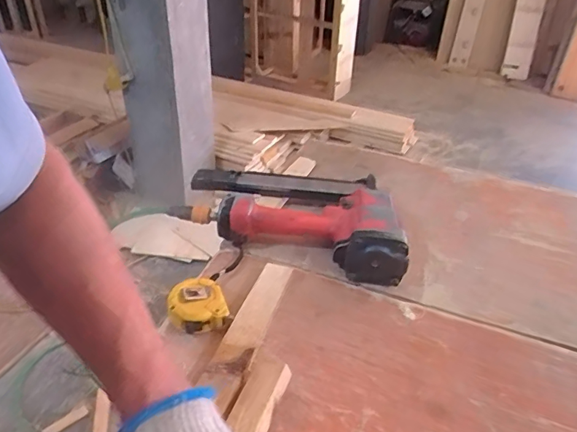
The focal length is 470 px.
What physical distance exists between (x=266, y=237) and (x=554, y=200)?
18.70 inches

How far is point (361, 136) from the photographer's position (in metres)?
2.385

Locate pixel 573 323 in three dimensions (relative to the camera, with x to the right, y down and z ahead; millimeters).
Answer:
(354, 134, 587)

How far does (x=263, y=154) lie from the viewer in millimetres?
2287

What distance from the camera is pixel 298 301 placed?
0.606 meters

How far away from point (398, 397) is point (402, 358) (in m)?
0.052

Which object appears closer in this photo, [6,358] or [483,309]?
[483,309]

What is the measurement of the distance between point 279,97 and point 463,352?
2.091 m

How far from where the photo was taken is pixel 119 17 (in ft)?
5.853

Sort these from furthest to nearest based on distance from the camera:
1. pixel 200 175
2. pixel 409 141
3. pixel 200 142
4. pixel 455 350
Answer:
1. pixel 409 141
2. pixel 200 142
3. pixel 200 175
4. pixel 455 350

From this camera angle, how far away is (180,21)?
1887 mm

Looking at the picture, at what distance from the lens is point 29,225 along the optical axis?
34.2 cm

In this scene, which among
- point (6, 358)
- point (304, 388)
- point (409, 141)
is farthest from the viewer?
point (409, 141)

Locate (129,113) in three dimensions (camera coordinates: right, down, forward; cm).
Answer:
(-68.7, -44.3, 205.2)

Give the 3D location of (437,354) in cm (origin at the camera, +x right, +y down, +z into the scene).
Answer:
(17.2, 16.0, 54.6)

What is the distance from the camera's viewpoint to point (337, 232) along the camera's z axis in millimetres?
652

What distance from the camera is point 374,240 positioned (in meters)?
0.601

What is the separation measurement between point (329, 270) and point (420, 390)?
20.4 centimetres

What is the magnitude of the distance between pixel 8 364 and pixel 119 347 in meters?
1.399

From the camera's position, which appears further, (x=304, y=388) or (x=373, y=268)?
(x=373, y=268)

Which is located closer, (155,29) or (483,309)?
(483,309)

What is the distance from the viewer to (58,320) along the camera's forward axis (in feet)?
1.067

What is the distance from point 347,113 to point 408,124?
338 millimetres
